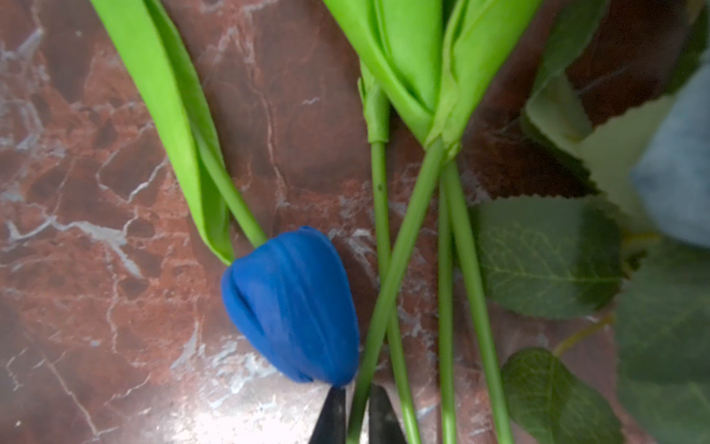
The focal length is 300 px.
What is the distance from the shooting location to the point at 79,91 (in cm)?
10.6

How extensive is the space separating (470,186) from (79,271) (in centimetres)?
14.4

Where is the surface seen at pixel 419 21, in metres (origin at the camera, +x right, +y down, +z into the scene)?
(0.015, -0.043, 0.069)

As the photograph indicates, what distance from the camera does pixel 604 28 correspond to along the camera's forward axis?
98 mm

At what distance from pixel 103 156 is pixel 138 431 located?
9.7cm

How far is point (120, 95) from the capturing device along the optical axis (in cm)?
10.5

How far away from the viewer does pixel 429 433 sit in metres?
0.108

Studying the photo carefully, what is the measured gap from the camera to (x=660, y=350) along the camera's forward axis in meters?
0.064

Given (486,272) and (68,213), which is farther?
(68,213)

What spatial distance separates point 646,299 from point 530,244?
0.024 metres

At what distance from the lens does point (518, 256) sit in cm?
8.0

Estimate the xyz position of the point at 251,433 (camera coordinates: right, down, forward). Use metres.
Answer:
(-0.039, 0.074, 0.110)

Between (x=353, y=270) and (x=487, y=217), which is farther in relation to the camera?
(x=353, y=270)

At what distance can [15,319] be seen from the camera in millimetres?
111

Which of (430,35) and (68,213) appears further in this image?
(68,213)

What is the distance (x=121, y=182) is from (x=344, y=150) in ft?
0.265

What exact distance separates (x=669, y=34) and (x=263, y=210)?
5.71 inches

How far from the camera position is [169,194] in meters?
0.107

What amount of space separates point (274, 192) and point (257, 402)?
0.240 ft

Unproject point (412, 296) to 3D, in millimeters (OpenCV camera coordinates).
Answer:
(21, 25, 105)

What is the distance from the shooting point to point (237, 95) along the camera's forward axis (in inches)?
4.09
